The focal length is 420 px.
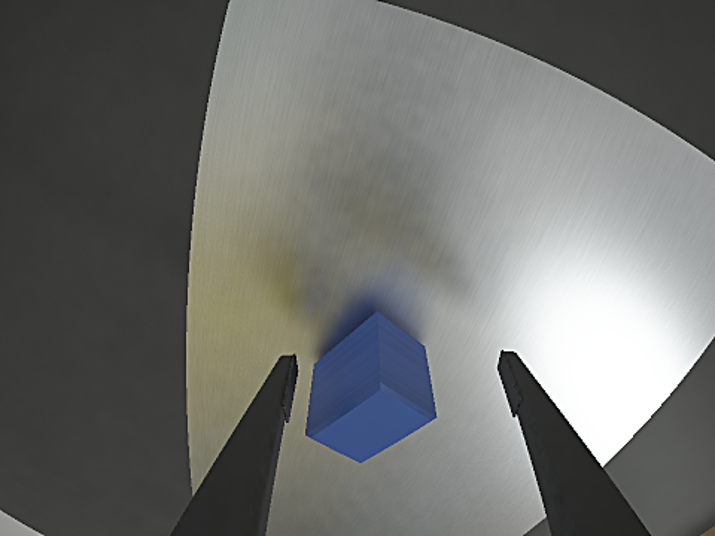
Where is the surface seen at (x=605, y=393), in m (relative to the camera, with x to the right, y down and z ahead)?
(0.133, 0.068, 0.191)

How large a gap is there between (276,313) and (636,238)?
5.90 inches

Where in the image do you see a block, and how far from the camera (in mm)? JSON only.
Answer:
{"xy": [370, 390], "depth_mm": 130}

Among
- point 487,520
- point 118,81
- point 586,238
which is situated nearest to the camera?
point 118,81

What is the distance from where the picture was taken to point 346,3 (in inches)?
4.20

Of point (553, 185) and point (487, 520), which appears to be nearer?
point (553, 185)

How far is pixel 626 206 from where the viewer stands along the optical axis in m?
0.137

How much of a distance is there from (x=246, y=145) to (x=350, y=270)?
5.8cm

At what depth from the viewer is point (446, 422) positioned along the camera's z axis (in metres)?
0.199

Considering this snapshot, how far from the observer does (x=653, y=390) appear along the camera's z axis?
0.632 feet

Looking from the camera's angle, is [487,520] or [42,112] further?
[487,520]

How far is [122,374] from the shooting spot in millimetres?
188

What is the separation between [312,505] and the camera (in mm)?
247

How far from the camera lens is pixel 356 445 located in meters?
0.144

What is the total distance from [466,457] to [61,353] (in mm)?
231

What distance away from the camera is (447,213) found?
0.464 ft

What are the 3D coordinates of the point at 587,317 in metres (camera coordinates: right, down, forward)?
(0.101, 0.022, 0.165)

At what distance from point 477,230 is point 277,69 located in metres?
0.086
